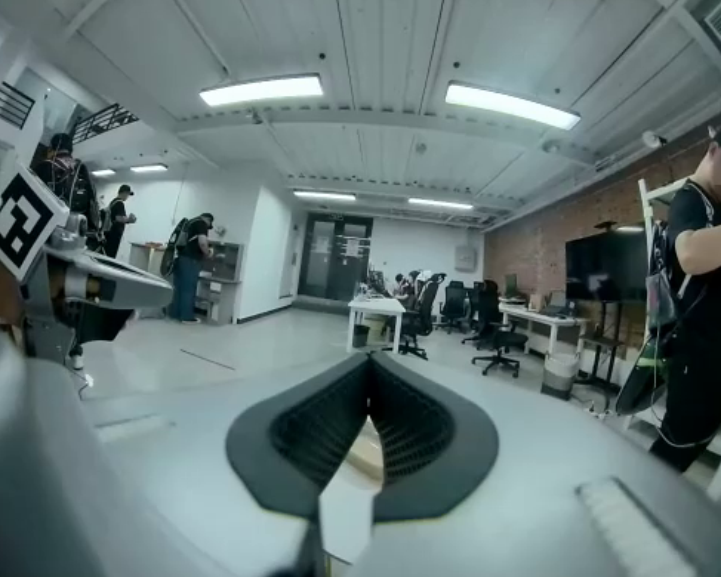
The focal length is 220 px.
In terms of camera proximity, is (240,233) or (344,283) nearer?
(240,233)

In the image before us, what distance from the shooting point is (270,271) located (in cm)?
420.6

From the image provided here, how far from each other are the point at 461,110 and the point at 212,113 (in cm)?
302.8

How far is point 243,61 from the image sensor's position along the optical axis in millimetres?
1269

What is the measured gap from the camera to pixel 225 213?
3.39 m

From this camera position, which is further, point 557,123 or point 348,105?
point 348,105

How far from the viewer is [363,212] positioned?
499.0cm

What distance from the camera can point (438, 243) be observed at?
16.409 feet

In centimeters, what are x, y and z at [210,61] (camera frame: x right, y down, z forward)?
(-148.5, -203.6, 121.0)

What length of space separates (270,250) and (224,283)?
114.9cm

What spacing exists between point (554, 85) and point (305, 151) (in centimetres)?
325.1

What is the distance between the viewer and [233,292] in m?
3.38

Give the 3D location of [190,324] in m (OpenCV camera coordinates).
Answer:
(-2.467, 0.617, 2.901)

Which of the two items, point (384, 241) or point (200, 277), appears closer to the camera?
point (200, 277)

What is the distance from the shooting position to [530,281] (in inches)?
132.40

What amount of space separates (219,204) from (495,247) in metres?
5.81

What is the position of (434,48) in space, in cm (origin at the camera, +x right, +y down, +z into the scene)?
(56.5, -181.9, 105.5)

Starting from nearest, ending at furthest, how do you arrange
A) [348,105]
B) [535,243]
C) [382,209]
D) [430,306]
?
[348,105], [430,306], [535,243], [382,209]

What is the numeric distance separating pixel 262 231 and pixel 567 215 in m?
4.95

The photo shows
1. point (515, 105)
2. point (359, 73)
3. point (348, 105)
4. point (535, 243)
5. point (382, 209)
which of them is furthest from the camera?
point (382, 209)

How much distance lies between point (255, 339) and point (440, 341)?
3000 millimetres

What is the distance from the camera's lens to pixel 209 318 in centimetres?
320.1

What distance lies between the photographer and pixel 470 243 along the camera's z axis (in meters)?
4.94
